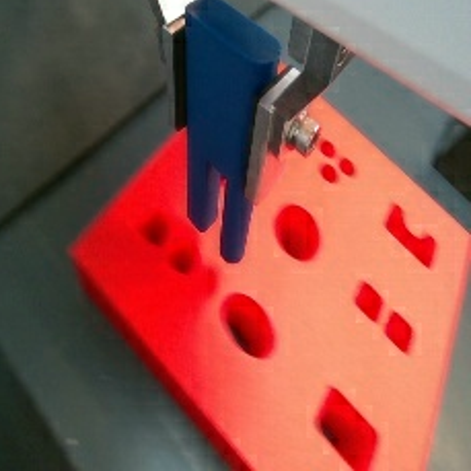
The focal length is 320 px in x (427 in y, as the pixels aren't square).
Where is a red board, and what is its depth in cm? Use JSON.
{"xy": [330, 346], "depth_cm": 21.1}
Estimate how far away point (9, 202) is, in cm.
24.7
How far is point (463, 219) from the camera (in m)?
0.35
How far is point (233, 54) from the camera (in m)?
0.11
